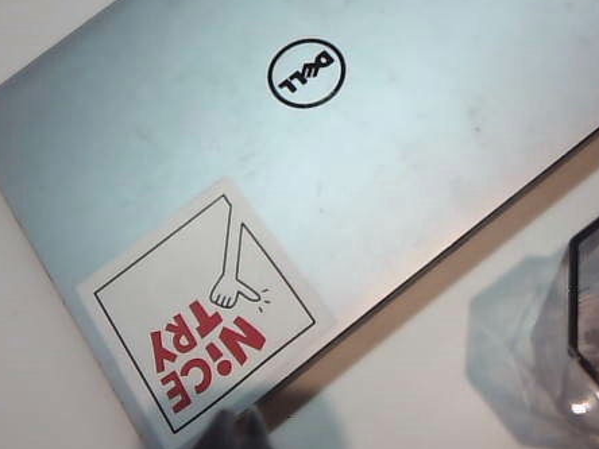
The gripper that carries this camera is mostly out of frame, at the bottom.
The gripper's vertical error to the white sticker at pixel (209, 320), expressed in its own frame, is 11 cm down.
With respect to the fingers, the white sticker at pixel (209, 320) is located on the left.
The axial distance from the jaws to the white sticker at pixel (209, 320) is 15 cm.
